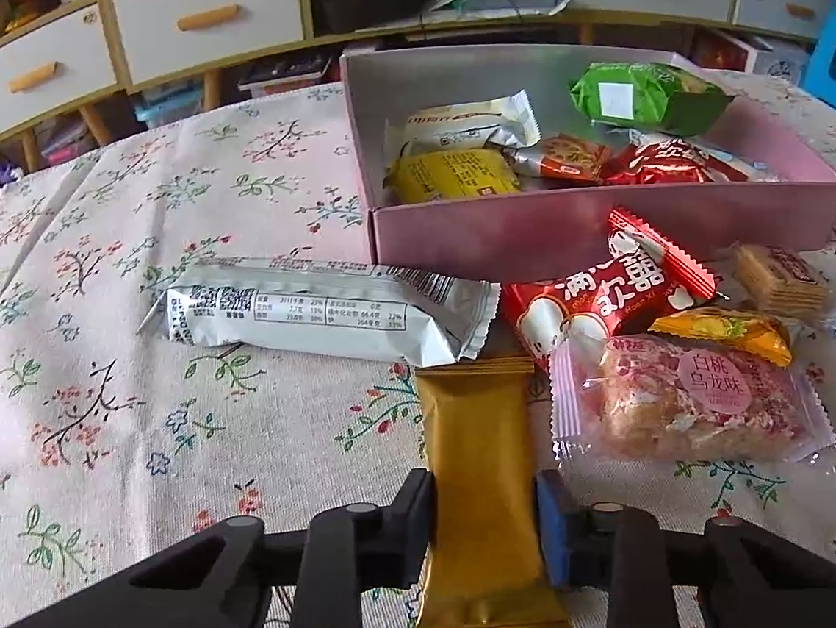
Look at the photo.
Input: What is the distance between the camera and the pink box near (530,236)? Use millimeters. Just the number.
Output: 208
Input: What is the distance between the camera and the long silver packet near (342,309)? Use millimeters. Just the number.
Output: 183
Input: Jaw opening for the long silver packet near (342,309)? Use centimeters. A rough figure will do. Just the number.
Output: 3
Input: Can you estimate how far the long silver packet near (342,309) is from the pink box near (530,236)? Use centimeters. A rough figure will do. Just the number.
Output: 8
